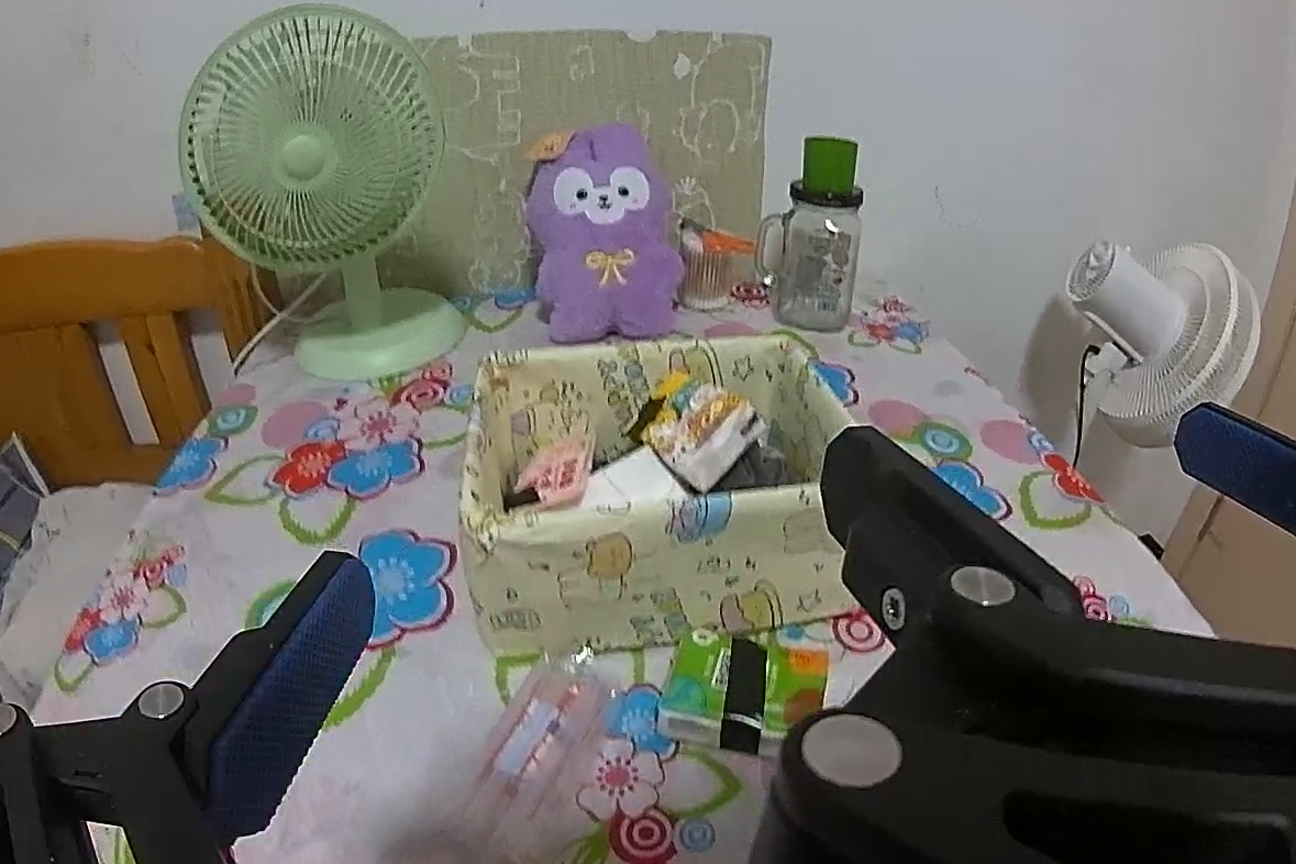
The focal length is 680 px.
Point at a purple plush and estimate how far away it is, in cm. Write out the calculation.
Position in the image: (606, 246)
Edges: (532, 247), (676, 222)
Size in the image = sqrt((676 - 532)^2 + (247 - 222)^2) = 146 px
True size ≈ 14.0 cm
Depth = focal length * true size / size in the image = 680 * 14.0 / 146 = 65.2 cm
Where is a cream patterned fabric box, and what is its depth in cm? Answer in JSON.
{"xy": [644, 571], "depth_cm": 28.7}
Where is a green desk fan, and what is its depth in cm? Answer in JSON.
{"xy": [314, 180], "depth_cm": 43.8}
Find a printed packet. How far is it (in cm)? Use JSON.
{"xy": [699, 439], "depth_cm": 34.7}
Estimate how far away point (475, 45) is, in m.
0.62
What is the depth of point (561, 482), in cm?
34.4
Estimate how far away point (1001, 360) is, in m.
0.89
